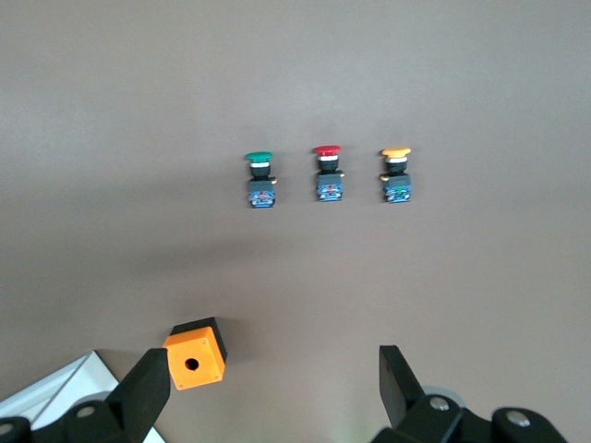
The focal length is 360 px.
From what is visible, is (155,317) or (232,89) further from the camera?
(155,317)

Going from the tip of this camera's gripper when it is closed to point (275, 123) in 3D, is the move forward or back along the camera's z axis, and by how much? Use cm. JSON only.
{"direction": "forward", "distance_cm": 34.6}

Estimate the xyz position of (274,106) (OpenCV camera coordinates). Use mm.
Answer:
(-32, -165, 505)

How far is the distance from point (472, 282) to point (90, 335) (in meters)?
0.635

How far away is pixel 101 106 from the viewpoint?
1.632 feet

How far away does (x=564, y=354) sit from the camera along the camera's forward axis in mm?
624

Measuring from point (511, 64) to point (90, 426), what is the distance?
23.88 inches

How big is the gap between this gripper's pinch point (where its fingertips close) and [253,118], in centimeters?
40.6

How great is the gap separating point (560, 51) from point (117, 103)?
0.625 m

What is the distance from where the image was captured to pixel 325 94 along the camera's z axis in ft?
1.647

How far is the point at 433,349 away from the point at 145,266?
0.500 metres

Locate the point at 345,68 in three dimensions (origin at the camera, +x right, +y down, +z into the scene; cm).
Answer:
(6.7, -21.4, 49.4)

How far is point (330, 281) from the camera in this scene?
57.6 centimetres

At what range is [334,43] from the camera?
485mm

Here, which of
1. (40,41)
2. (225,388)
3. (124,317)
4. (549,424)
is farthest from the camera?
(225,388)

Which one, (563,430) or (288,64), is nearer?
(288,64)

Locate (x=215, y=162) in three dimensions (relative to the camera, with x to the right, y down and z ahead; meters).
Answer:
(-0.120, -0.088, 0.522)

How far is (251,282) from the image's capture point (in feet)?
1.878

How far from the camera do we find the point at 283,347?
604 mm

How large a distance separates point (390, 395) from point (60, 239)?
573 millimetres

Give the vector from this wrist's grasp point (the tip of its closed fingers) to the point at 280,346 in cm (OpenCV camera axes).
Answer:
(-1.9, 14.9, 44.0)

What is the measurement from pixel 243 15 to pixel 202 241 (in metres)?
0.324

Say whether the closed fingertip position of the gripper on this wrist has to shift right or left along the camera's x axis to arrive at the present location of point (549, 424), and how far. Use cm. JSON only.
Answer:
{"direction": "right", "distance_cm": 7.6}

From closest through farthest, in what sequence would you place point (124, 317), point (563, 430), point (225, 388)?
point (124, 317), point (225, 388), point (563, 430)

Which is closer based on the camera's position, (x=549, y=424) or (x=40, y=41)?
(x=549, y=424)

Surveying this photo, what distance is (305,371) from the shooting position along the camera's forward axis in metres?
0.618

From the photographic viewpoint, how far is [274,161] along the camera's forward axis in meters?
0.524
